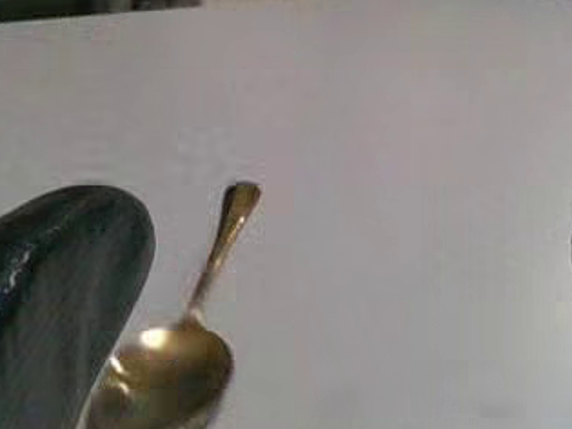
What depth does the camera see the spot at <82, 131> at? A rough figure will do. About 20 in.
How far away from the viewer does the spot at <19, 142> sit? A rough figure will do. 19 in.
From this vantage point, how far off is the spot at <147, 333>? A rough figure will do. Somewhere near 12 in.
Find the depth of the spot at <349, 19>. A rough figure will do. Maybe 35 in.
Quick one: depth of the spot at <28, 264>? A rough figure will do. It's 3 in away.
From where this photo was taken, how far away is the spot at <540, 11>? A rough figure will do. About 37 in from the camera.
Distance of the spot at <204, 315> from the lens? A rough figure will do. It's roughly 13 in from the lens.
